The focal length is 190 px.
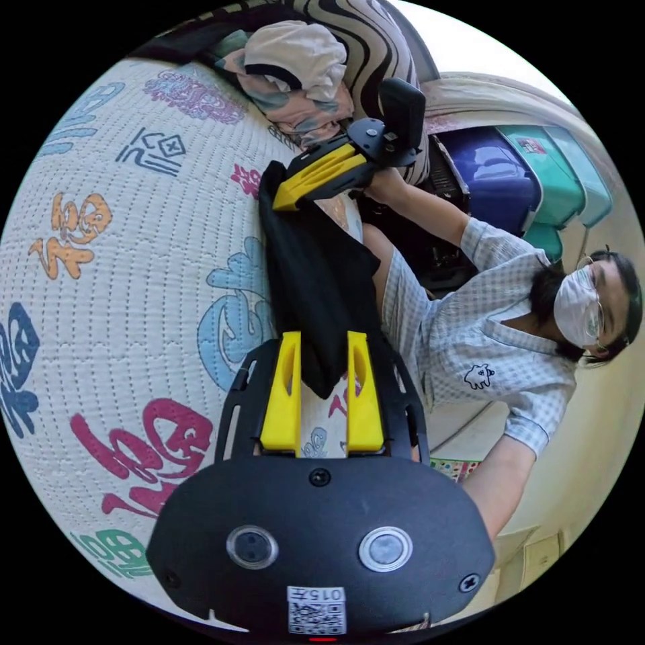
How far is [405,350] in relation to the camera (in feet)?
1.85

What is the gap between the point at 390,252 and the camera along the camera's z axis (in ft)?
1.73

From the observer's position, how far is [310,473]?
46 millimetres

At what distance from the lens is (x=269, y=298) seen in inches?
8.14

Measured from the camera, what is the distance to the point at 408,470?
1.78 inches

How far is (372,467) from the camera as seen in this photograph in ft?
0.15

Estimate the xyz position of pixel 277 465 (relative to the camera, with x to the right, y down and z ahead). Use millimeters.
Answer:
(-15, 41, 48)

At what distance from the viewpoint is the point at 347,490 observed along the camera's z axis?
0.137 feet

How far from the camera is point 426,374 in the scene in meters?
0.53

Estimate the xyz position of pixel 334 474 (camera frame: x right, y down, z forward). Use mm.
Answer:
(3, 42, 46)

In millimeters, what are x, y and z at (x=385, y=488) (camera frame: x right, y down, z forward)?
(17, 45, 41)

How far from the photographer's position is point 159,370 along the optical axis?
108 mm
